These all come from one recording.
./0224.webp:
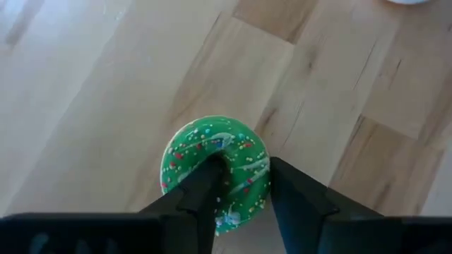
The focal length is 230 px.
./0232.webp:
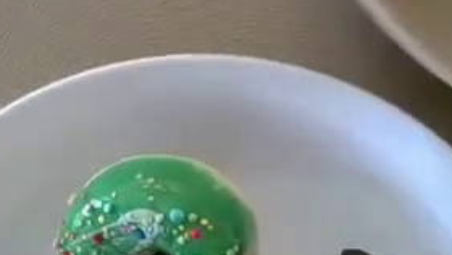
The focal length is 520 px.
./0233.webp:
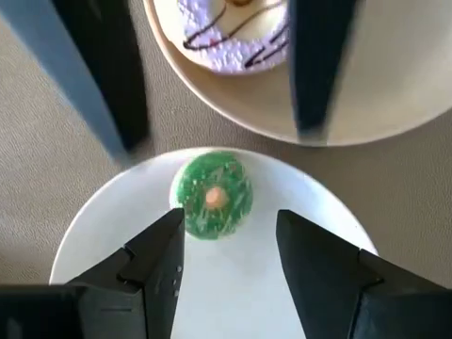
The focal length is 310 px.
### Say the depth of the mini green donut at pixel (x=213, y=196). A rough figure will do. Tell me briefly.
Roughly 16 cm from the viewpoint.

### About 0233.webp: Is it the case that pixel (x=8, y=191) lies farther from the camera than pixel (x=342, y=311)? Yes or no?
yes

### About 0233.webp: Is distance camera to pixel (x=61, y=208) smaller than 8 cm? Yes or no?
no

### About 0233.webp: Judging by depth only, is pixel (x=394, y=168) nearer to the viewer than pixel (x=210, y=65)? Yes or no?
no

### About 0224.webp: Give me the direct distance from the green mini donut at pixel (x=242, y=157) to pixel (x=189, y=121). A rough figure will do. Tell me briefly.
My estimate is 3 cm.

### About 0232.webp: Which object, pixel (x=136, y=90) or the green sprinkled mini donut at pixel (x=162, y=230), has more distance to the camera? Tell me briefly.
Pixel (x=136, y=90) is the farther one.

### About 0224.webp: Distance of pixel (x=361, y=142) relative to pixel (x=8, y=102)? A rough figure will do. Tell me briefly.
Close to 17 cm.

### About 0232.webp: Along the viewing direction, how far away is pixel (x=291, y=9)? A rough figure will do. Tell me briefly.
That's 15 cm.

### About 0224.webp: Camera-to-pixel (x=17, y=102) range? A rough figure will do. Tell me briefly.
Approximately 11 cm.

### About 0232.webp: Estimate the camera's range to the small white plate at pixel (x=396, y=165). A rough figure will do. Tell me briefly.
I'd say 14 cm.

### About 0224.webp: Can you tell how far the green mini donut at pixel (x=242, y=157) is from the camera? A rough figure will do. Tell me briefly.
Depth: 9 cm.

